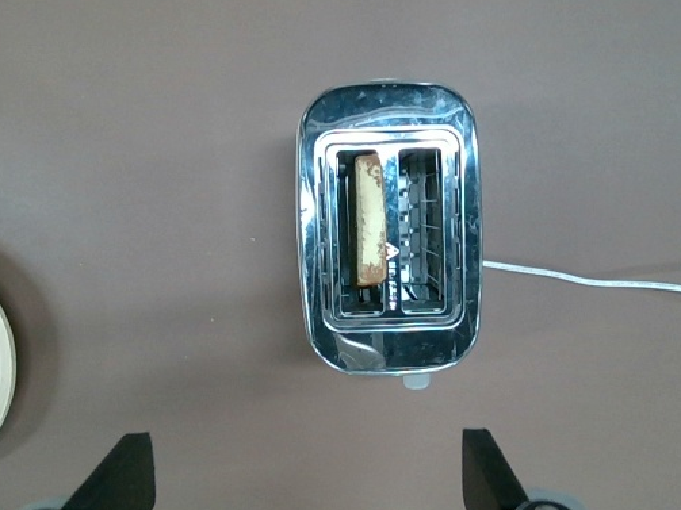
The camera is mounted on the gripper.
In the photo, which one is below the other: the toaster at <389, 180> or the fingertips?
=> the fingertips
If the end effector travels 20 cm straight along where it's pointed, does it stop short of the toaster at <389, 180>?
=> yes
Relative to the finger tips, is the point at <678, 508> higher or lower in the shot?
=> lower
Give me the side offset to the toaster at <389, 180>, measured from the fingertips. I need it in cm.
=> right: 5.2
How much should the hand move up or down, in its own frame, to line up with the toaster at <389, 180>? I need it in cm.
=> up: 8.5
